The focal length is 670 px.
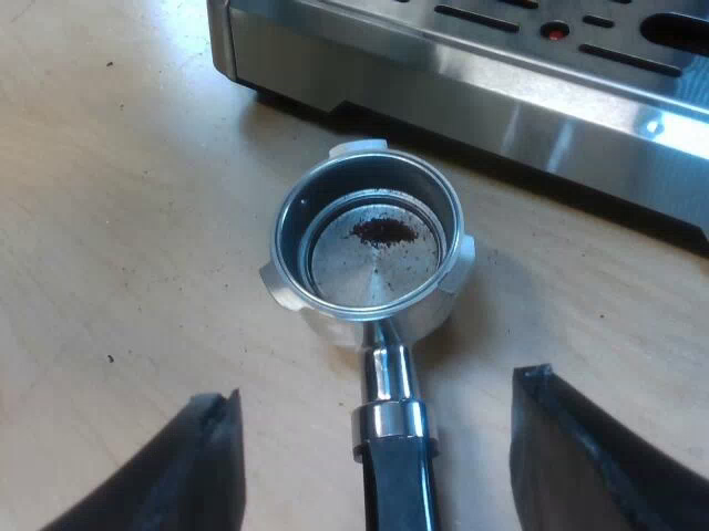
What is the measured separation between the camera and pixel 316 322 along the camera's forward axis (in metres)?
0.201

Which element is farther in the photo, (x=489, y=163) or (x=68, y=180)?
(x=68, y=180)

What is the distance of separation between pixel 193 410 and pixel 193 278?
0.599 feet

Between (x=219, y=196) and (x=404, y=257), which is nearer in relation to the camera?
(x=404, y=257)

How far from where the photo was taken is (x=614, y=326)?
9.54 inches

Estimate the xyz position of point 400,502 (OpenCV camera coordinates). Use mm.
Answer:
(10, 61, 183)

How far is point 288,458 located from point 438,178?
0.108 metres

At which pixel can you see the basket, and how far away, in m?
(366,178), 0.222 m

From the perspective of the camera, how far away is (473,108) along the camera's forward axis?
25.6cm

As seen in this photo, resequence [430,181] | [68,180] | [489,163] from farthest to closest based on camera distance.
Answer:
[68,180] → [489,163] → [430,181]

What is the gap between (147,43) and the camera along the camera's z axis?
0.385 metres

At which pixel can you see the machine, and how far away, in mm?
(466,77), 251 mm

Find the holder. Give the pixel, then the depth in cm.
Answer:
[371, 259], 21.9 cm

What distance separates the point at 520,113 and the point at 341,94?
3.26 inches

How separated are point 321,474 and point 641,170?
0.487 ft

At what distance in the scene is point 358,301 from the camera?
21.1 centimetres

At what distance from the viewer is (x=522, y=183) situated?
285mm

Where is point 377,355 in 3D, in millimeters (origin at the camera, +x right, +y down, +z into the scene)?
(4, 24, 206)

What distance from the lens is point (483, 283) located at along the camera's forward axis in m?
0.261

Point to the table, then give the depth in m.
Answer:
(122, 221), 0.310 m

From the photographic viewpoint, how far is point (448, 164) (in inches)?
11.72
